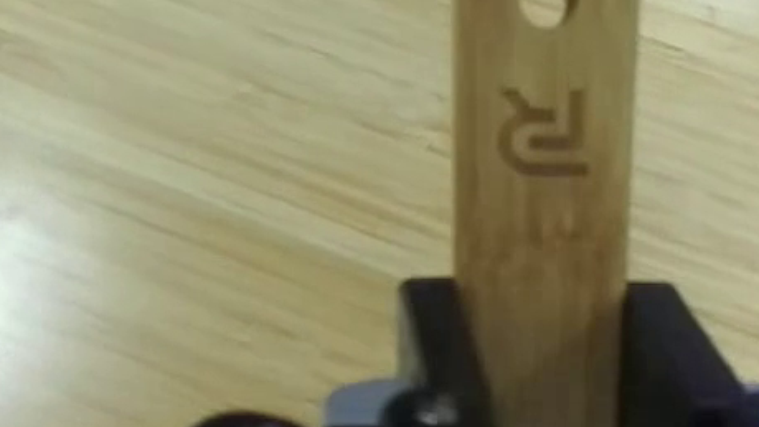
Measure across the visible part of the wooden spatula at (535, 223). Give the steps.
Actual span: about 2.3 cm
Endpoints: (454, 221), (628, 227)
Apparent span = sqrt((628 - 454)^2 + (227 - 221)^2) = 174 px
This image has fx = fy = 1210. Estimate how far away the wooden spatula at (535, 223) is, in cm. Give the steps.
Distance = focal length * actual span / apparent span = 1210 * 2.3 / 174 = 16.0 cm
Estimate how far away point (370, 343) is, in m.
0.336
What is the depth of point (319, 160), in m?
0.362
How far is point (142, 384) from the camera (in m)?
0.327
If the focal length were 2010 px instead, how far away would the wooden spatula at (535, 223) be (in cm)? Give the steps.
Distance = focal length * actual span / apparent span = 2010 * 2.3 / 174 = 26.6 cm
